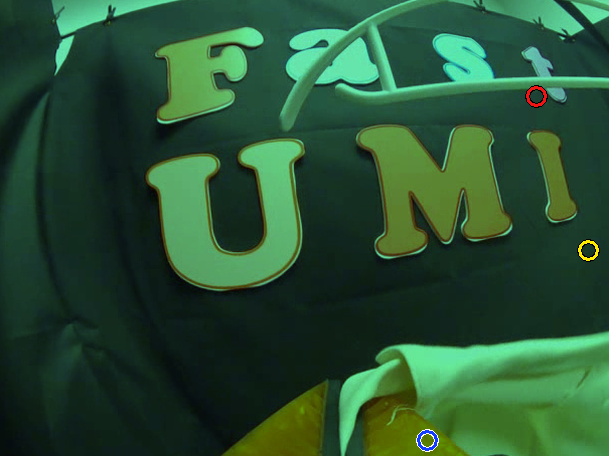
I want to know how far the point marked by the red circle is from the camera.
~50.4 cm.
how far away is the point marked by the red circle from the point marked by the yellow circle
~40.3 cm.
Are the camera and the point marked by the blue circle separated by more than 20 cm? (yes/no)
No.
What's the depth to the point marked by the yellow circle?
~49.8 cm.
